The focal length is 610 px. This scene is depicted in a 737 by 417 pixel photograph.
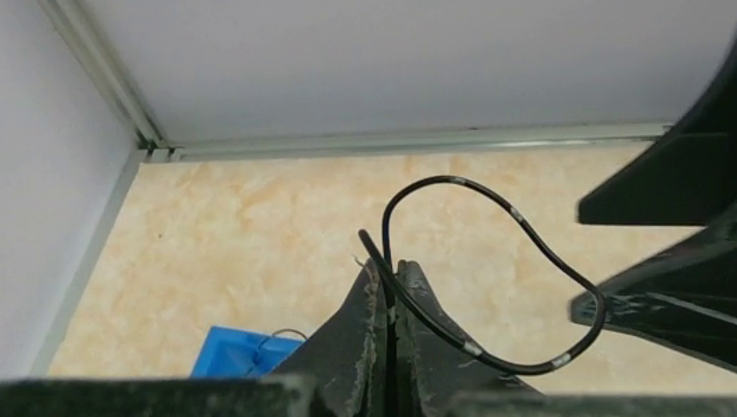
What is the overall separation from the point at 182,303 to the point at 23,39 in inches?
12.16

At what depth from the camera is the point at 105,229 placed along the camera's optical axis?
696 mm

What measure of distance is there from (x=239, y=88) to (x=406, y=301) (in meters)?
0.655

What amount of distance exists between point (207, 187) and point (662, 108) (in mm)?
534

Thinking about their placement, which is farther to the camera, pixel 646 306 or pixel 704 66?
pixel 704 66

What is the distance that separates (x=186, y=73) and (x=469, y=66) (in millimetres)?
334

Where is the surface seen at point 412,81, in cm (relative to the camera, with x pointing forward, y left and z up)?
(69.2, -5.1, 14.6)

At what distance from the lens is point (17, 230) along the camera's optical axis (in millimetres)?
606

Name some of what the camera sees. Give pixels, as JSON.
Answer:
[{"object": "thin black cable", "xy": [518, 229]}]

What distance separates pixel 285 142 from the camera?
745 mm

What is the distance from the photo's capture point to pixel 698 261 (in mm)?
212

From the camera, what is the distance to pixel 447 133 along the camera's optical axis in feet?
2.308

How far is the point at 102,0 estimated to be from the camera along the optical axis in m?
0.652

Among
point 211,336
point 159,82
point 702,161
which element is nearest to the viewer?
point 702,161

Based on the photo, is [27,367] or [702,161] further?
[27,367]

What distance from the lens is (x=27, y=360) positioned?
1.972ft

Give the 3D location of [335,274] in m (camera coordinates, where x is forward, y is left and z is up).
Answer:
(0.601, 0.032, -0.065)

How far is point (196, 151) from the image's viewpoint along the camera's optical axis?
76.6 centimetres
